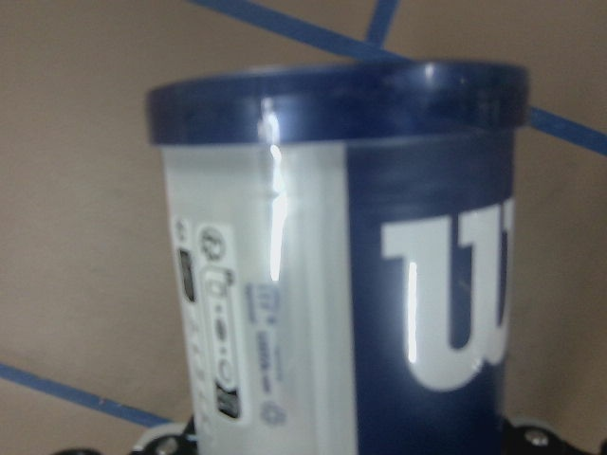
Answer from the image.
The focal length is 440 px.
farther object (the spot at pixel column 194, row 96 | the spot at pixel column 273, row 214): the spot at pixel column 194, row 96
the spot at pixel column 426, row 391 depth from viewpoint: 13 centimeters
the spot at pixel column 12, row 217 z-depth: 24 centimeters
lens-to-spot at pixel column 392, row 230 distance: 11 centimeters
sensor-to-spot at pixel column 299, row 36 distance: 22 centimeters
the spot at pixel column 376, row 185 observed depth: 10 centimeters
